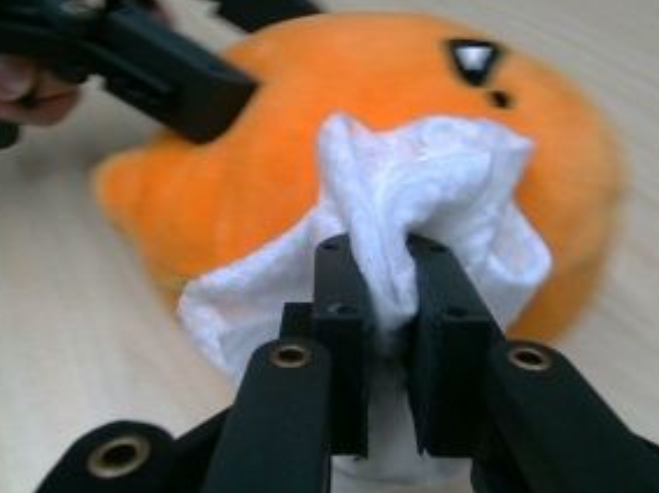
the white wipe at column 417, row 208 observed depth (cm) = 9.4
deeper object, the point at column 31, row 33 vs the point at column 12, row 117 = point at column 12, row 117
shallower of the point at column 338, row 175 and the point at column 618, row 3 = point at column 338, row 175
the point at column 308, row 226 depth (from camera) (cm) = 10.1
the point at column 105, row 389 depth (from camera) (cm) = 17.2
